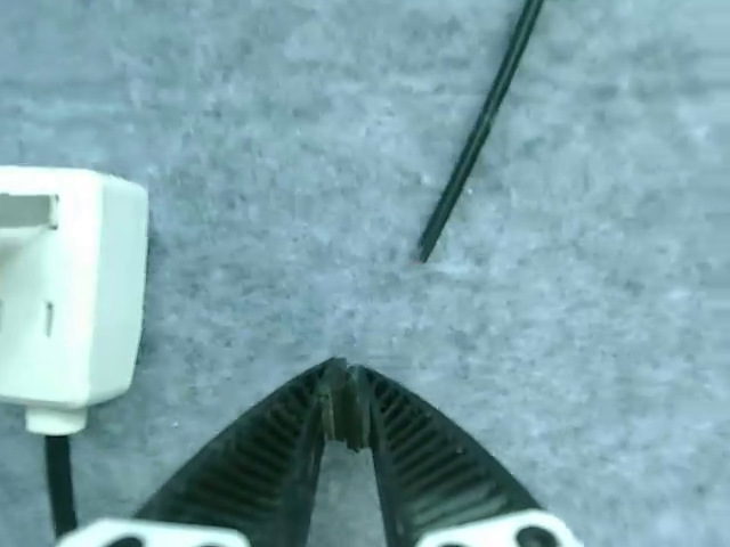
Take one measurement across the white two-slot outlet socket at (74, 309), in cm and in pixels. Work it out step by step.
True span ≈ 8.3 cm
Edges: (74, 169), (74, 432)
Span in the image = 432 - 169 = 263 px
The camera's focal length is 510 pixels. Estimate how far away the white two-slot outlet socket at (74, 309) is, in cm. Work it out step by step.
Distance from the camera = focal length · true span / span in the image = 510 · 8.3 / 263 = 16.1 cm
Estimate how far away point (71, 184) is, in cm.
15.1
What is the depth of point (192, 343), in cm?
17.7
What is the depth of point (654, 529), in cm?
16.5
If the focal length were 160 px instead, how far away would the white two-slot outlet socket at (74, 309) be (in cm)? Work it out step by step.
Distance from the camera = focal length · true span / span in the image = 160 · 8.3 / 263 = 5.0 cm
